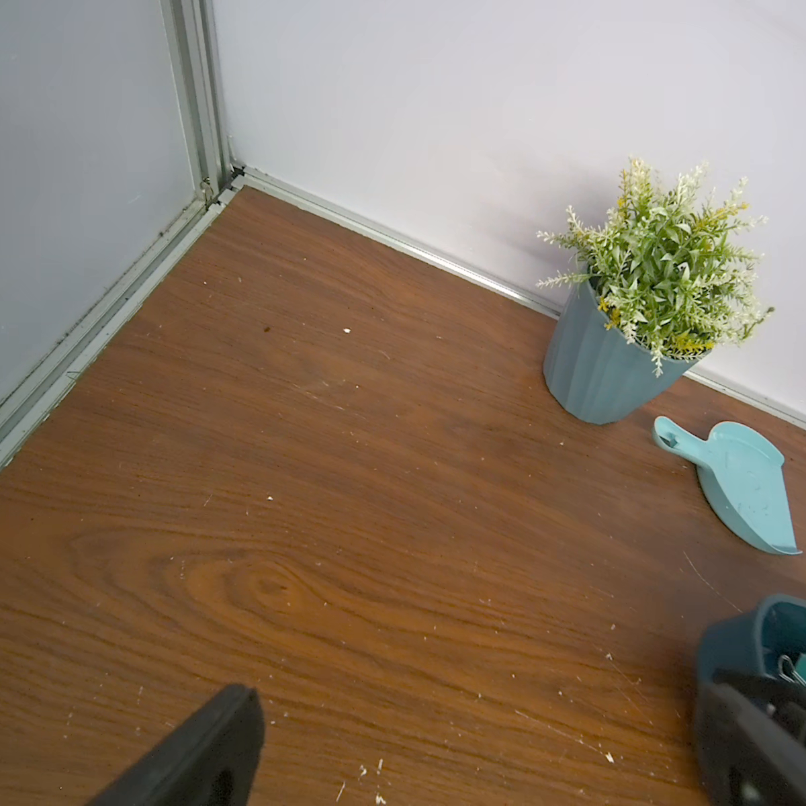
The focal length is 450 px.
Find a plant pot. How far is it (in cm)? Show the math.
Location: (598, 371)
Opposite edges: (555, 331), (651, 399)
Span in pixels = √((651 - 555)² + (399 - 331)²) = 118 px
Real span ≈ 11.3 cm
Distance = focal length × real span / span in pixels = 450 × 11.3 / 118 = 43.1 cm
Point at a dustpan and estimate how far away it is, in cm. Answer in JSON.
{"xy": [737, 460], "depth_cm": 52.8}
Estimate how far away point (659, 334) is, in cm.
37.1
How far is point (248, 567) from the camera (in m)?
0.316
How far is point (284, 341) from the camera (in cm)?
41.6
